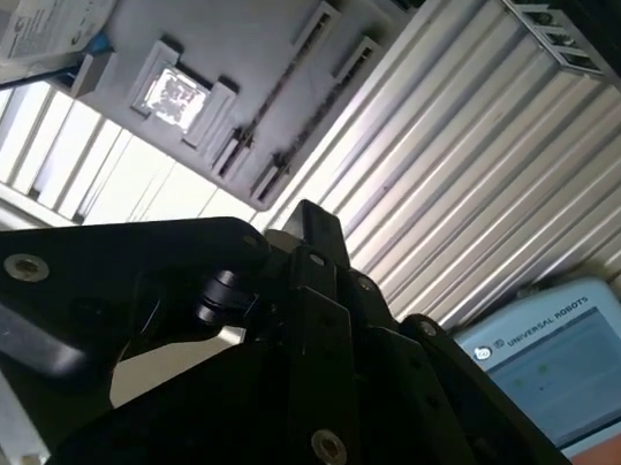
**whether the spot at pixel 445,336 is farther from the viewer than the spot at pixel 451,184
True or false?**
false

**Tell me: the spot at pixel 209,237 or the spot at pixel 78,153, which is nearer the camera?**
the spot at pixel 209,237

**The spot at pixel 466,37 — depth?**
approximately 33.5 cm

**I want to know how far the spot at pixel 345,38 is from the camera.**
approximately 32.3 cm

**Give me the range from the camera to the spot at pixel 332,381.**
approximately 7.5 cm

